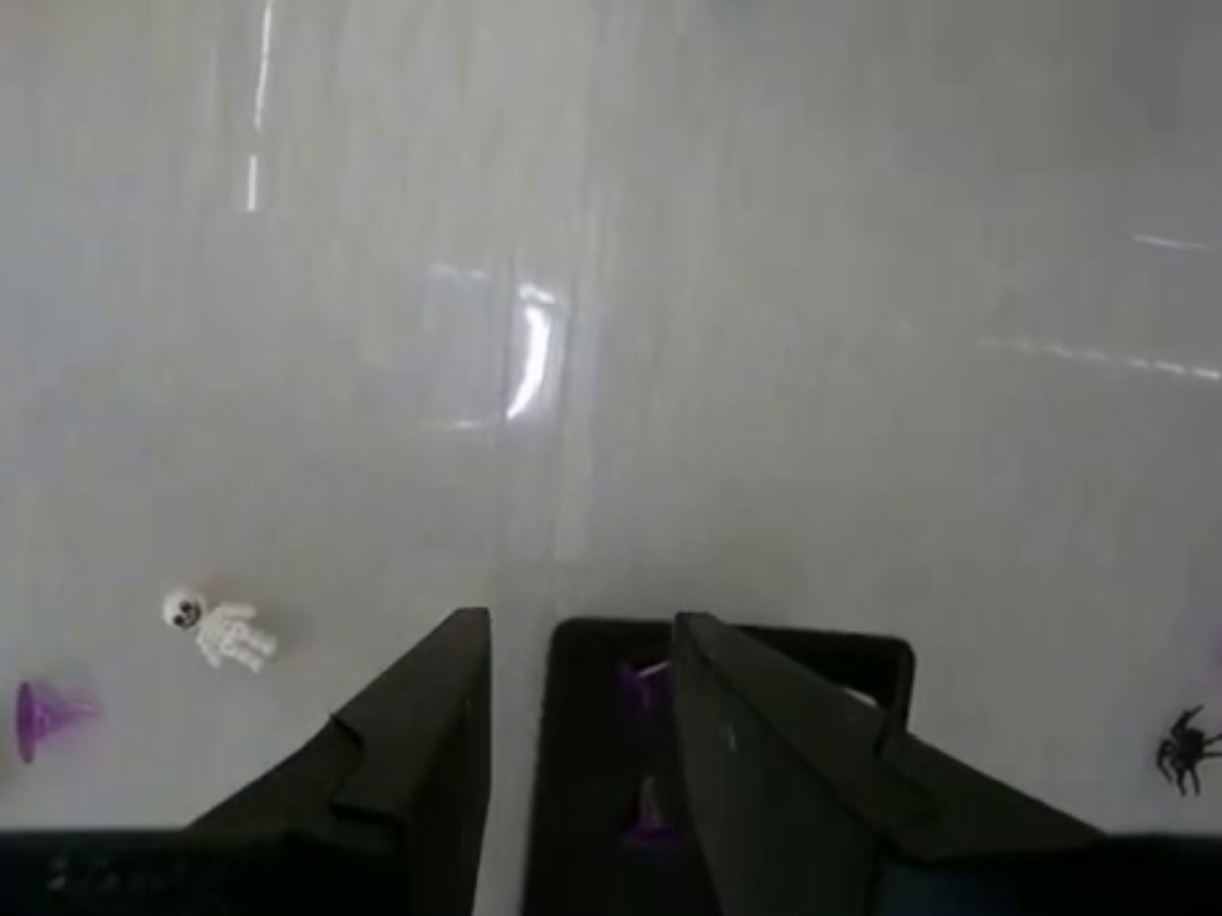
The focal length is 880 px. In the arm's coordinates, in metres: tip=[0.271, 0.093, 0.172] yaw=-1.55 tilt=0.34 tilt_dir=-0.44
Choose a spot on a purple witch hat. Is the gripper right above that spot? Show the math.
Purple witch hat: pixel (50, 714)
Where the gripper would land: (453, 532)
Error right in the picture ≈ -0.125 m
Error up in the picture ≈ -0.053 m
Picture right, in the arm's axes = (cos(yaw), sin(yaw)) = (cos(-1.55), sin(-1.55)) = (0.021, -1.000)
Picture up, in the arm's axes = (-sin(yaw), cos(yaw)) = (1.000, 0.021)
Move = error right * picture right + error up * picture up = -0.125 * (0.021, -1.000) + (-0.053) * (1.000, 0.021) = (-0.056, 0.124) m
New position = tip + move = (0.271, 0.093) + (-0.056, 0.124) = (0.215, 0.217) m
Length of the move = sqrt((-0.056)^2 + 0.124^2) = 0.136 m
Lined up (within 0.02 m)? 0.136 >= 0.02, so no
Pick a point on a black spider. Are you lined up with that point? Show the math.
Black spider: pixel (1182, 749)
Where the gripper would land: (453, 532)
Error right in the picture ≈ 0.292 m
Error up in the picture ≈ -0.094 m
Picture right, in the arm's axes = (cos(yaw), sin(yaw)) = (cos(-1.55), sin(-1.55)) = (0.021, -1.000)
Picture up, in the arm's axes = (-sin(yaw), cos(yaw)) = (1.000, 0.021)
Move = error right * picture right + error up * picture up = 0.292 * (0.021, -1.000) + (-0.094) * (1.000, 0.021) = (-0.088, -0.294) m
New position = tip + move = (0.271, 0.093) + (-0.088, -0.294) = (0.183, -0.201) m
Length of the move = sqrt((-0.088)^2 + (-0.294)^2) = 0.307 m
Lined up (within 0.02 m)? 0.307 >= 0.02, so no
